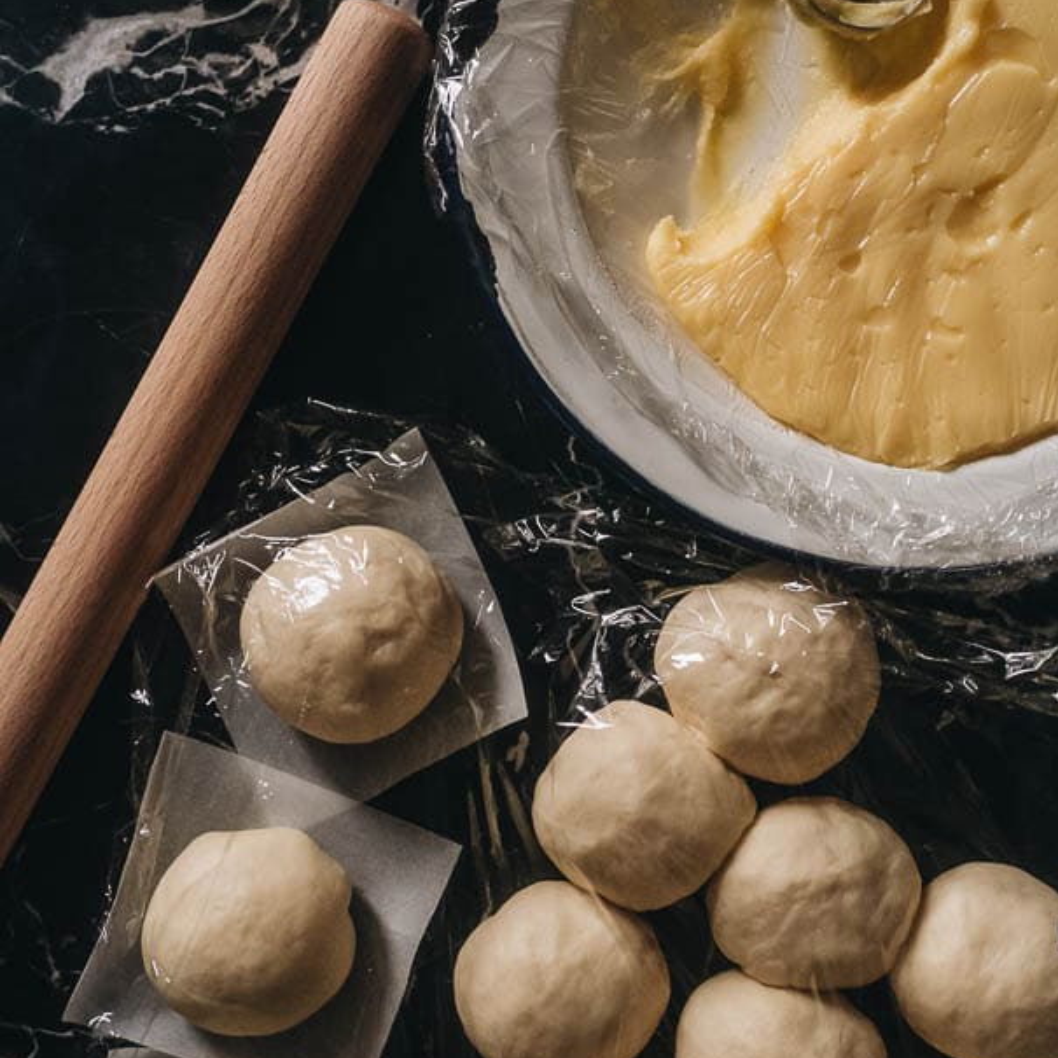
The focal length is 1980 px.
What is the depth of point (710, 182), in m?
0.492
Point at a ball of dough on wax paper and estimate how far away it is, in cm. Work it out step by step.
Location: (350, 633)
Edge pixels: (261, 695), (441, 572)
Apparent size = sqrt((441 - 261)^2 + (695 - 572)^2) = 218 px
True size: about 5.0 cm
Distance = focal length * true size / apparent size = 1980 * 5.0 / 218 = 45.4 cm
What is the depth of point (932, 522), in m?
0.461
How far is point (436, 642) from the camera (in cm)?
45.8
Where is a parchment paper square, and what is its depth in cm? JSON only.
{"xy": [378, 917], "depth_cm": 46.5}
